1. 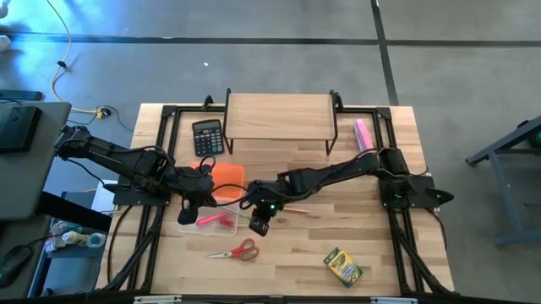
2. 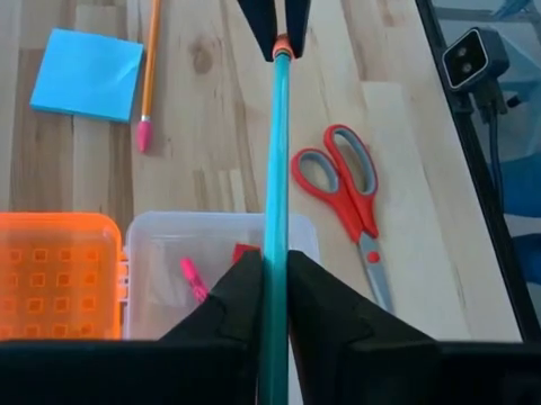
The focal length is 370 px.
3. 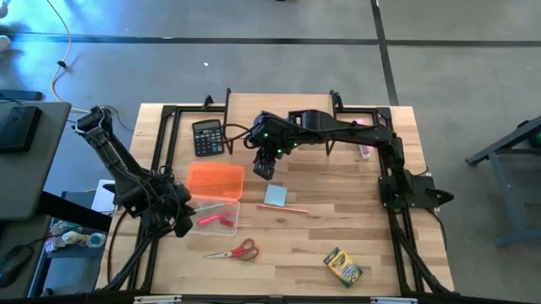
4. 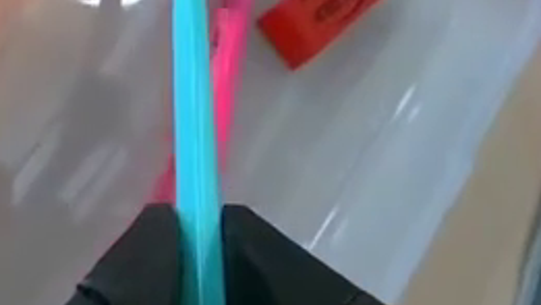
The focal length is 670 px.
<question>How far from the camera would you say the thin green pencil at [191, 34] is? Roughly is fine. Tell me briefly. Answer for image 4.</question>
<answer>The thin green pencil at [191, 34] sits about 0.12 m away.</answer>
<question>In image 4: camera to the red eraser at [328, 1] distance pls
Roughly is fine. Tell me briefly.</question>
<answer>Somewhere near 0.22 m.</answer>
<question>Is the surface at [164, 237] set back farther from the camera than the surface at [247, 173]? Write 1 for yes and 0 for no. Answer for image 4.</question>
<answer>0</answer>
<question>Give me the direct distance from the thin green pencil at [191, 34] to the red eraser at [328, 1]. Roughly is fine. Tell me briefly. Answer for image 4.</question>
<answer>It's about 0.11 m.</answer>
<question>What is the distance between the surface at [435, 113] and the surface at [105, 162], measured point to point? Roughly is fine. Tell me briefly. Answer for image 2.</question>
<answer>The distance is about 0.32 m.</answer>
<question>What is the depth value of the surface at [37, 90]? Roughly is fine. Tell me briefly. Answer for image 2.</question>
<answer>That's 0.28 m.</answer>
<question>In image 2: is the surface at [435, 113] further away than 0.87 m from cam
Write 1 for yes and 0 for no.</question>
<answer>0</answer>
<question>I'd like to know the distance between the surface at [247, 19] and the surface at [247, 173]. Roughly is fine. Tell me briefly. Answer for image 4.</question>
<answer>Around 0.05 m.</answer>
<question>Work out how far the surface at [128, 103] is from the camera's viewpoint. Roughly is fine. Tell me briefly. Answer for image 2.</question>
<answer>Estimated at 0.30 m.</answer>
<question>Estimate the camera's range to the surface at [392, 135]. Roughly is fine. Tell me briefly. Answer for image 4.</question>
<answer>Somewhere near 0.24 m.</answer>
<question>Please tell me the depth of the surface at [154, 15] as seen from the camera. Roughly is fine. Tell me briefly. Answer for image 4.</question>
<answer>Approximately 0.21 m.</answer>
